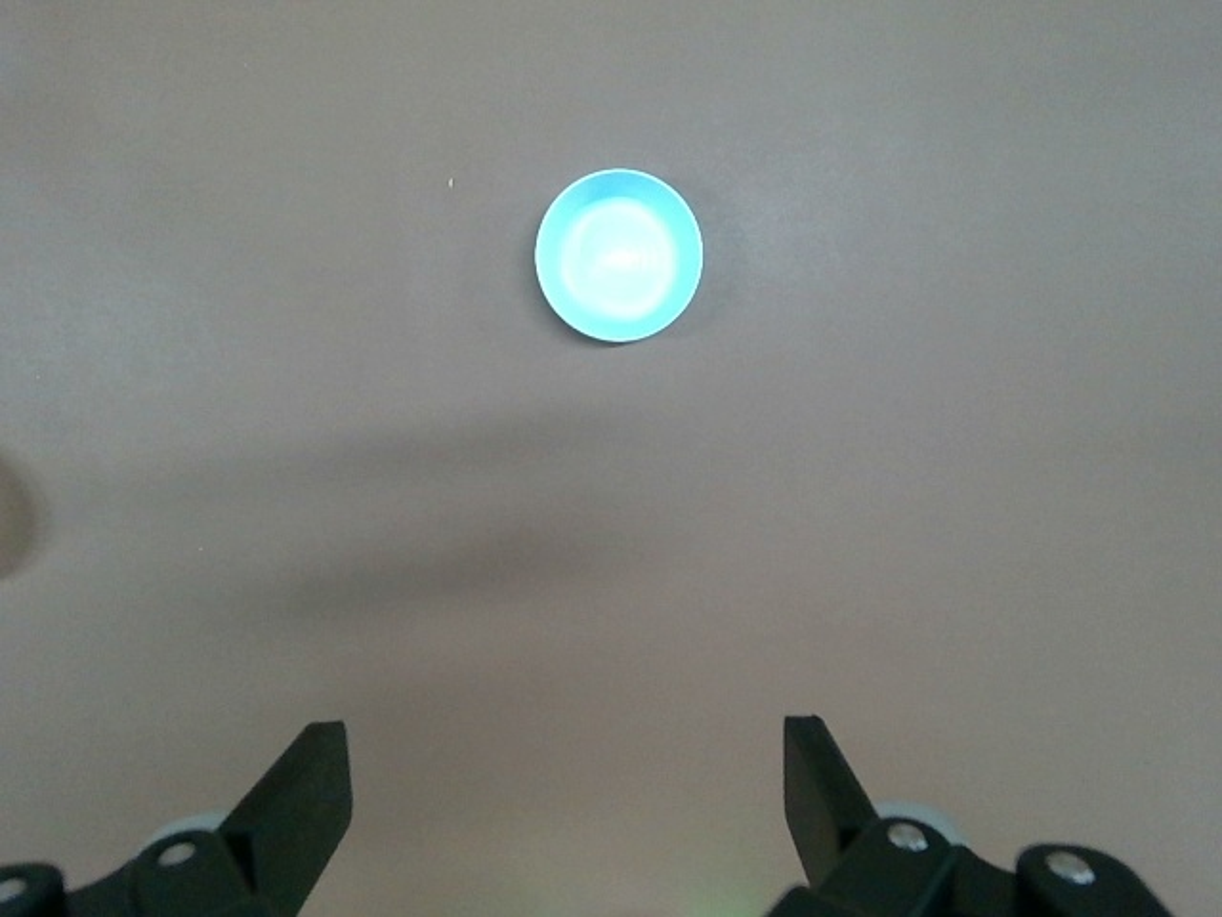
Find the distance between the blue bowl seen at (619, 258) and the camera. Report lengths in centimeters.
About 55.8 cm

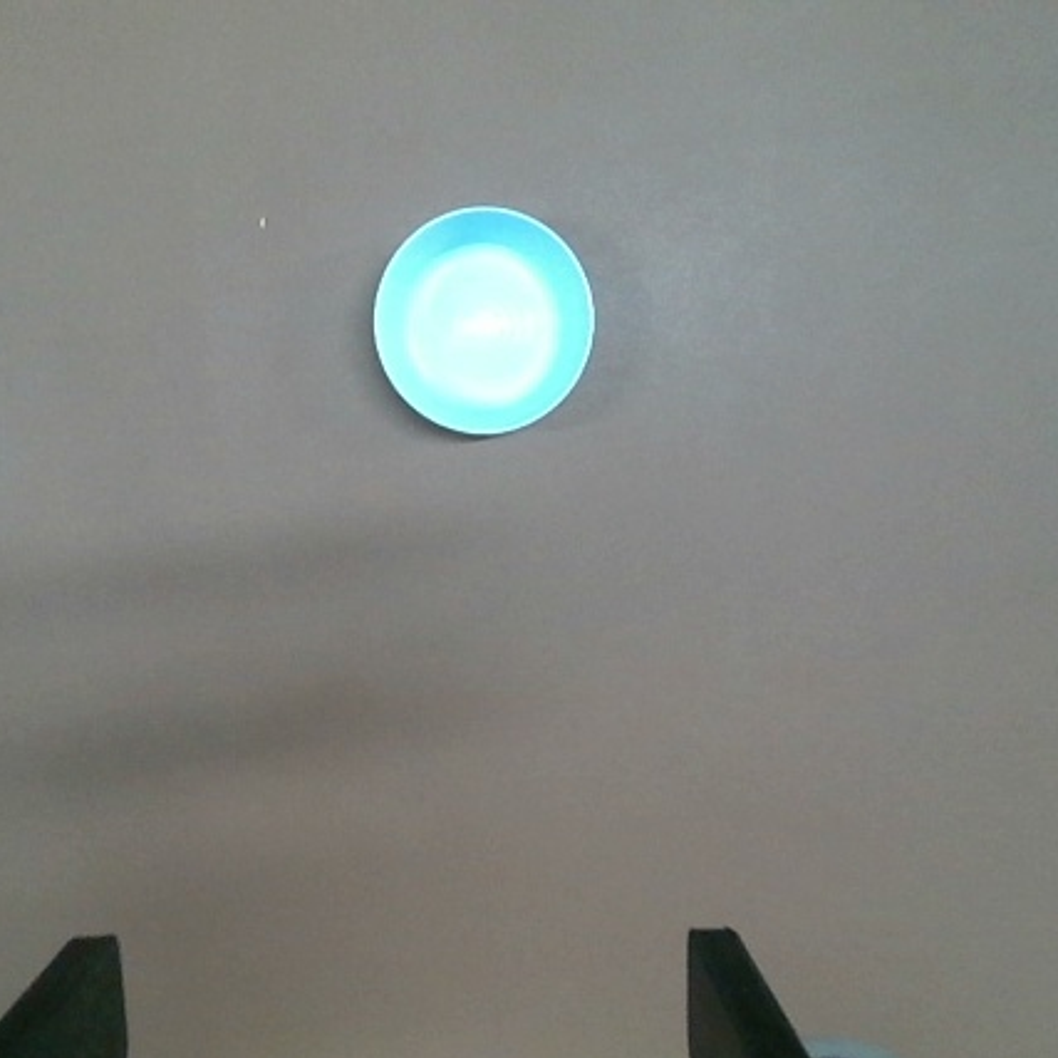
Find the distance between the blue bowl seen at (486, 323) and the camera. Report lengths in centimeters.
About 55.1 cm

